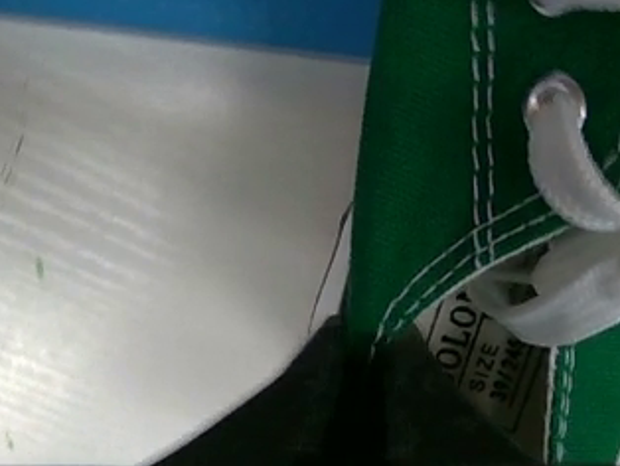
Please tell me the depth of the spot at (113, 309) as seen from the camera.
The spot at (113, 309) sits about 19.5 cm away.
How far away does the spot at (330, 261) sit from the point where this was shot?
The spot at (330, 261) sits about 19.8 cm away.
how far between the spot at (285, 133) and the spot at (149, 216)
Looks like 3.9 cm.
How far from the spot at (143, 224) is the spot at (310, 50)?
approx 5.8 cm
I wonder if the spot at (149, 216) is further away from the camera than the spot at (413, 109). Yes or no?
Yes.
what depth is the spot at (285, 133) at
19.2 cm.
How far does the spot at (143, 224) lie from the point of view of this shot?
19.3 cm, roughly.
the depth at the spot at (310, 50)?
Somewhere near 18.2 cm.
